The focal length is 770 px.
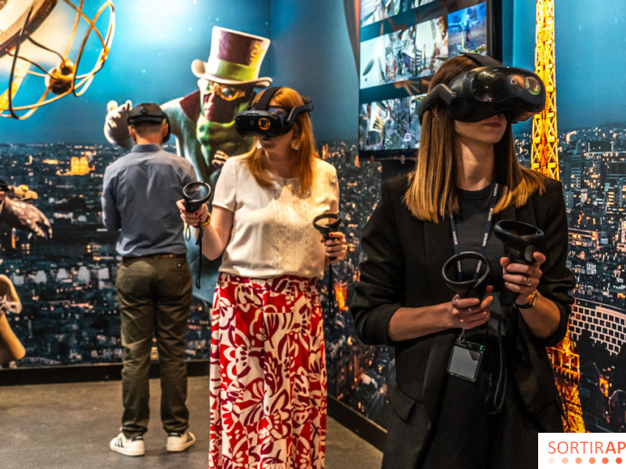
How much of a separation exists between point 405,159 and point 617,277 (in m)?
1.39

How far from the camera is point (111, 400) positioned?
5108 mm

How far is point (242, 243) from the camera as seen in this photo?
8.82ft

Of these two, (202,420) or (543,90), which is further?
(202,420)

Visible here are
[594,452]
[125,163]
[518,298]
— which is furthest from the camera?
[125,163]

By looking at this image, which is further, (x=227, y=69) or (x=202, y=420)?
(x=227, y=69)

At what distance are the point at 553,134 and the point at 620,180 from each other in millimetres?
340

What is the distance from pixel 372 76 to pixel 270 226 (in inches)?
53.1

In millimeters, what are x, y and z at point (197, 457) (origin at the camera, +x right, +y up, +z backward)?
(-603, -1162, -4011)

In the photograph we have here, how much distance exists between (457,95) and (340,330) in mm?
3165

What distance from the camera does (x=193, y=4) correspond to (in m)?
5.71

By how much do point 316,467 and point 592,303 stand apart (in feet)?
3.77

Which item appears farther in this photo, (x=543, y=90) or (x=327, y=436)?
(x=327, y=436)

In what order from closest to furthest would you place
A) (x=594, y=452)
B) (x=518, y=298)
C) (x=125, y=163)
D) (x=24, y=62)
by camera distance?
(x=518, y=298), (x=594, y=452), (x=125, y=163), (x=24, y=62)

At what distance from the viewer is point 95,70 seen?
18.2ft

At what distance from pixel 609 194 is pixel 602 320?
1.26 ft

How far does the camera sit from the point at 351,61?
432 cm

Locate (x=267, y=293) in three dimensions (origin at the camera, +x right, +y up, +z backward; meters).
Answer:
(-0.16, -0.21, -2.68)

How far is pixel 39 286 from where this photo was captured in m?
5.53

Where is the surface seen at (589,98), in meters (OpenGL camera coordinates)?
(0.86, 0.42, -2.41)

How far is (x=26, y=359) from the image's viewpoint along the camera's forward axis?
5.53 metres

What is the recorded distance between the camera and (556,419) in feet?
4.91

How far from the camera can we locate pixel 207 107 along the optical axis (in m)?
5.73
